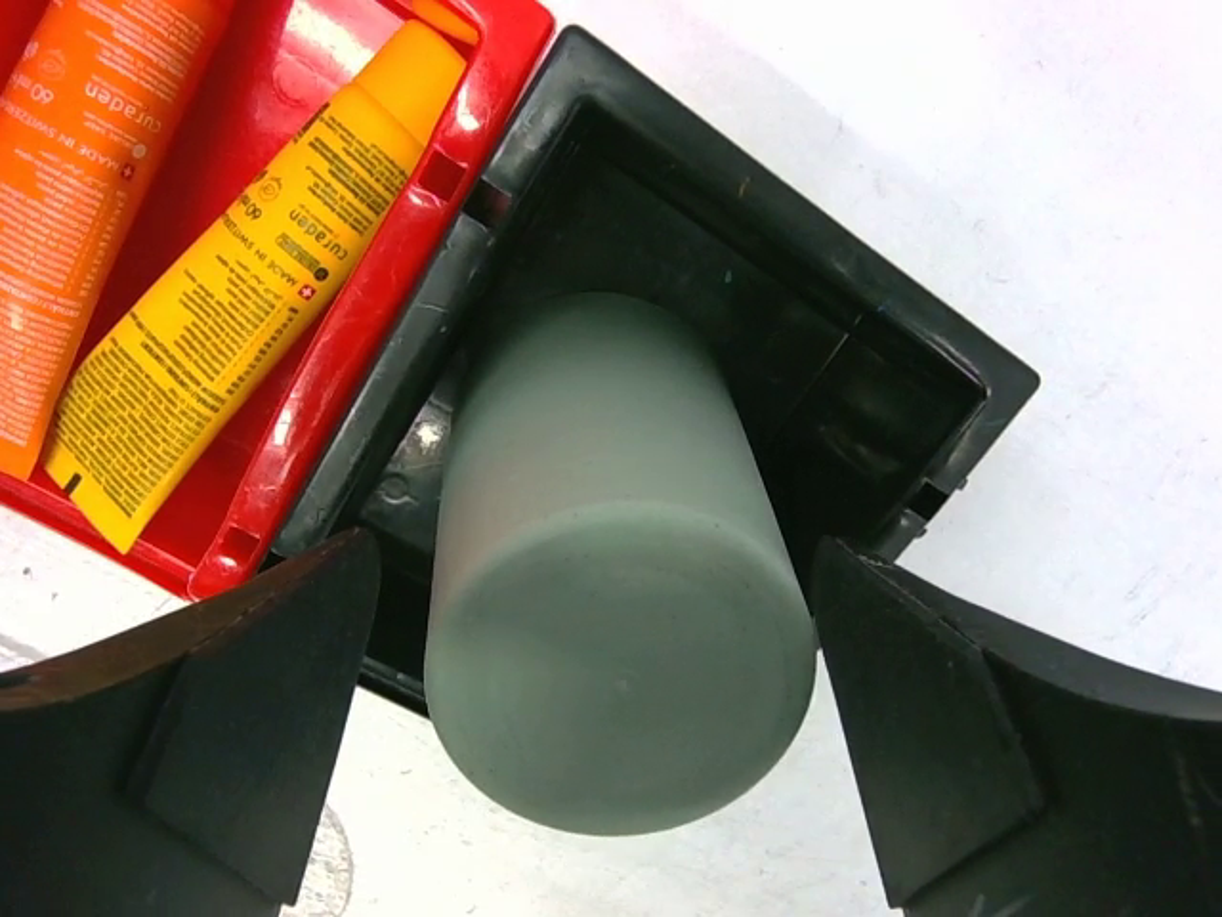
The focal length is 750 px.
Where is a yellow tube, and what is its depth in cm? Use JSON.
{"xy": [251, 308], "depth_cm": 18.0}
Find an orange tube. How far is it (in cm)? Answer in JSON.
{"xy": [86, 172], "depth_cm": 17.0}
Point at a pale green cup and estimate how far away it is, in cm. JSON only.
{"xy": [611, 633], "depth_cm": 10.9}
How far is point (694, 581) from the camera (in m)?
0.107
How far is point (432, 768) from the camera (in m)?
0.277
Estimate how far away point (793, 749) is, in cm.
28.1
